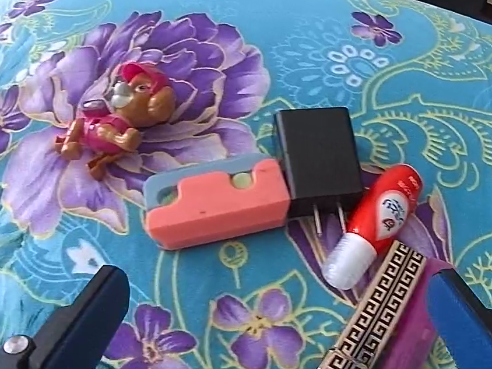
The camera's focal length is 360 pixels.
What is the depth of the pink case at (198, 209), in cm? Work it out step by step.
True size ≈ 6.8 cm
Edge pixels: (145, 222), (286, 189)
Size in pixels = √((286 - 145)² + (222 - 189)²) = 145 px
Depth = focal length × true size / size in pixels = 360 × 6.8 / 145 = 16.9 cm
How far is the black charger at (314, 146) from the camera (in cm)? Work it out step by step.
True size ≈ 5.5 cm
Edge pixels: (308, 108), (327, 213)
Size in pixels = √((327 - 308)² + (213 - 108)²) = 107 px
Depth = focal length × true size / size in pixels = 360 × 5.5 / 107 = 18.5 cm
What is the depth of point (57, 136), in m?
0.194
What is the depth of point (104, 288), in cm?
9.2
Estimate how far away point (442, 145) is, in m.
0.216
